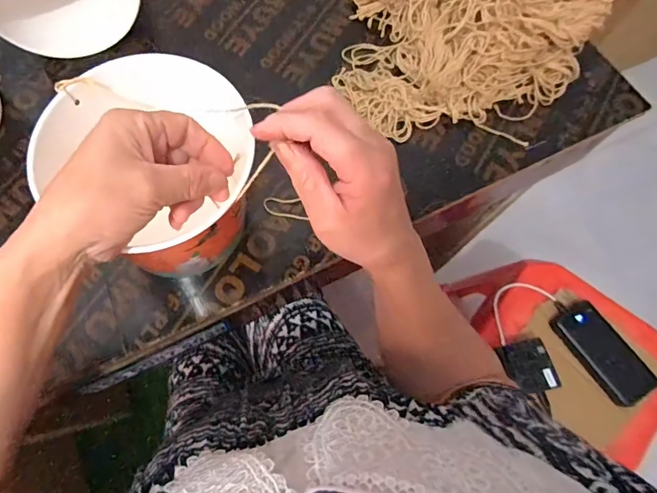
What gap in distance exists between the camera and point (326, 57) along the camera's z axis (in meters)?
0.51

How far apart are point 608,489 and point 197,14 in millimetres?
576

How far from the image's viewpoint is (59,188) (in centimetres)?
20.9

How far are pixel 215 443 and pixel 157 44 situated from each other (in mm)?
443

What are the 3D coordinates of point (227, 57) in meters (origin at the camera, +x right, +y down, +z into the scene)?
(-0.120, -0.223, 0.489)

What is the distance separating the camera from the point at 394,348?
0.39 metres

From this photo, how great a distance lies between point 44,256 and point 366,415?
0.23m

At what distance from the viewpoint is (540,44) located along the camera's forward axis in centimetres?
46.8

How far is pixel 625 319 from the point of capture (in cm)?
79.0

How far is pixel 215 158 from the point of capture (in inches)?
10.93

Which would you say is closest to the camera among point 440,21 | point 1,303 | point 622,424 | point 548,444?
point 1,303

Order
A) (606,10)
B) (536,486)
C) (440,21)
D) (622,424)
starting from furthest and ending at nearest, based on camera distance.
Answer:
(622,424) > (440,21) > (606,10) > (536,486)

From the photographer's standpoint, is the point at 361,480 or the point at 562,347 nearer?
the point at 361,480

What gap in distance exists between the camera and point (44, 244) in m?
0.21

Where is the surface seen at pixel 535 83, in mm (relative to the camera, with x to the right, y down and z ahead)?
(216, -174, 490)

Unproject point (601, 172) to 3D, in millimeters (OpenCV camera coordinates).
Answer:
(884, -247, 1550)

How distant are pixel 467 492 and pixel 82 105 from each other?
376mm

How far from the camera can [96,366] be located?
369mm

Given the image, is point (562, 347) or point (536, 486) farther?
point (562, 347)

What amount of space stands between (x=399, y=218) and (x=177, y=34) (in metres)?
0.39

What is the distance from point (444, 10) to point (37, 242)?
482mm

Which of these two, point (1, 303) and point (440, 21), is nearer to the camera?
point (1, 303)

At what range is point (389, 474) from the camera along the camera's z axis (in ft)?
0.82
